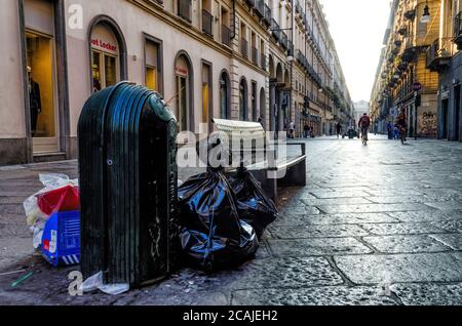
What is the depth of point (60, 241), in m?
2.479
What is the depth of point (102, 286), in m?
2.137
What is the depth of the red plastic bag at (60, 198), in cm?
254.3
